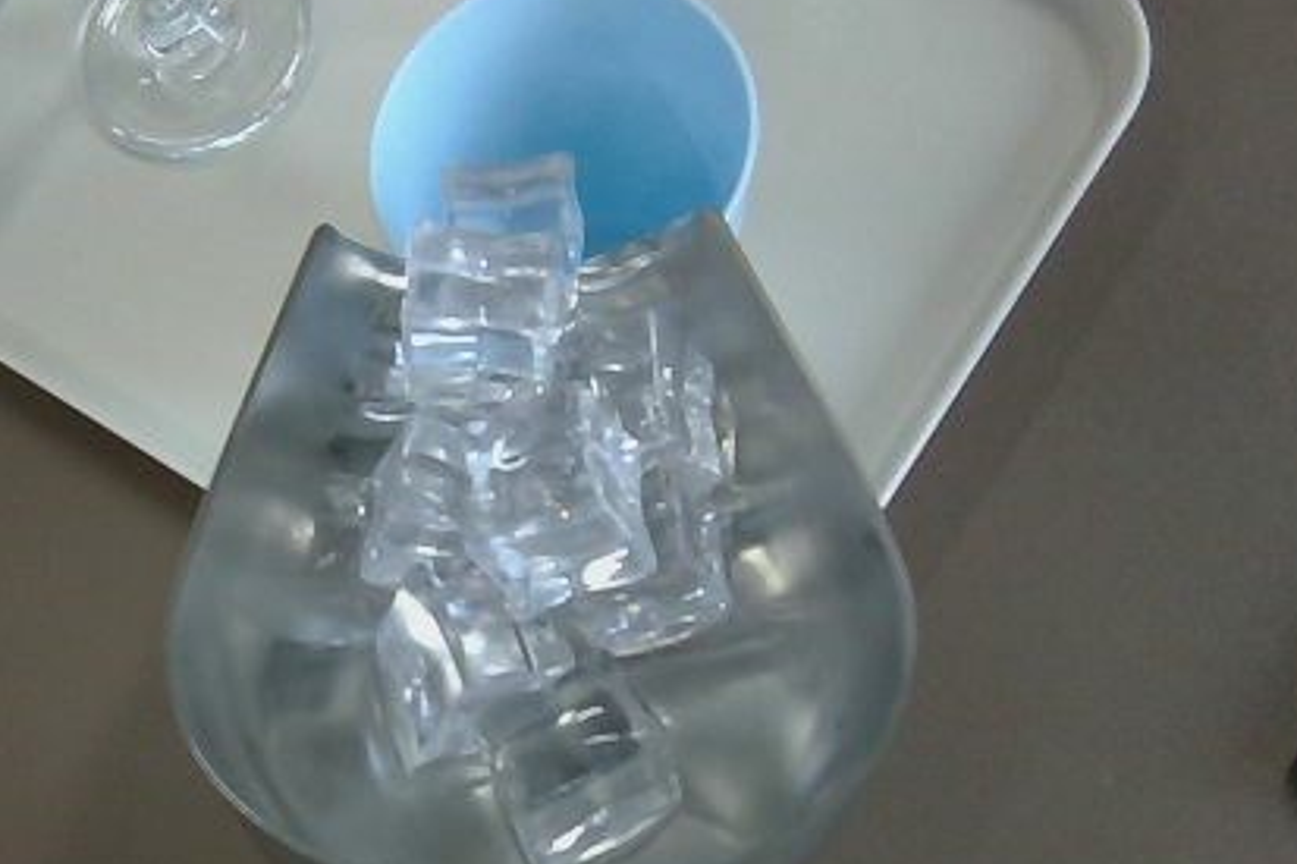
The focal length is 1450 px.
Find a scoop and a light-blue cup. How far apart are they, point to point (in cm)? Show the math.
Scoop: pixel (777, 702), depth ≈ 14.8 cm
Light-blue cup: pixel (604, 64), depth ≈ 30.2 cm
Gap in the image plane ≈ 12.7 cm
Depth gap = 30.2 - 14.8 = 15.4 cm
Distance = sqrt(gap in the image plane^2 + depth gap^2) = sqrt(12.7^2 + 15.4^2) = 20.0 cm
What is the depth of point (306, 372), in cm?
17.1
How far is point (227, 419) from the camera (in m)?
0.38
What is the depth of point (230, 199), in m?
0.39
